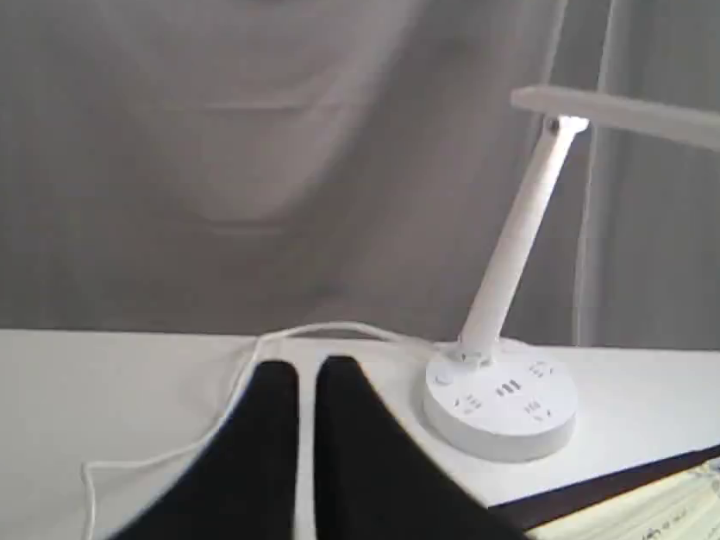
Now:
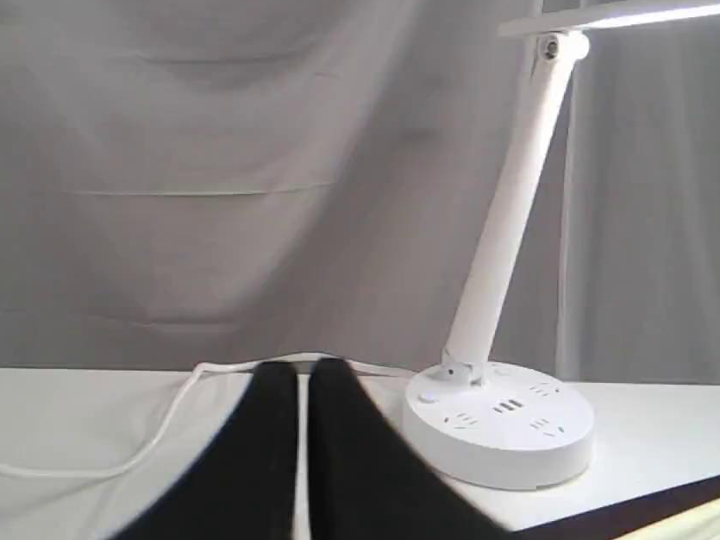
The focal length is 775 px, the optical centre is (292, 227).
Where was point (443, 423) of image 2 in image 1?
[454, 406]
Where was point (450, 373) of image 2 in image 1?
[463, 357]
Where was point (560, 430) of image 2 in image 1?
[548, 413]
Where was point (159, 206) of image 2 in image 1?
[210, 120]
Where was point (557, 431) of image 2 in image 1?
[545, 415]
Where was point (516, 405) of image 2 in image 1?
[515, 387]
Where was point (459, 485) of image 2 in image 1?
[464, 456]
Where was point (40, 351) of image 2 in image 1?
[110, 248]
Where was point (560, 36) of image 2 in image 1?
[562, 117]
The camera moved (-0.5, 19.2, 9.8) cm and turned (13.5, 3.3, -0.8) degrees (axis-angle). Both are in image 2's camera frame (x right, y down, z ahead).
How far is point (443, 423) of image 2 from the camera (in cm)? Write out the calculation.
In image 1: (454, 406)
Lens distortion: small
Corrected for the turn = (454, 406) rotated by (-13.5, -3.3, 0.8) degrees = (416, 613)
Shift in y = 613 − 423 = 190 px
Pixels from centre = 613 − 227 = 386 px
Depth = (focal length × move down − pixels from centre × move ahead) / shift = (775 × 19.2 − 386 × 9.8) / 190 = (14880 − 3782.8) / 190 = 11097.2 / 190 = 58.4 cm
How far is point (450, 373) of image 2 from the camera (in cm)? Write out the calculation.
In image 1: (463, 357)
Lens distortion: small
Corrected for the turn = (463, 357) rotated by (-13.5, -3.3, 0.8) degrees = (424, 556)
Shift in y = 556 − 373 = 183 px
Pixels from centre = 556 − 227 = 329 px
Depth = (focal length × move down − pixels from centre × move ahead) / shift = (775 × 19.2 − 329 × 9.8) / 183 = (14880 − 3224.2) / 183 = 11655.8 / 183 = 63.7 cm
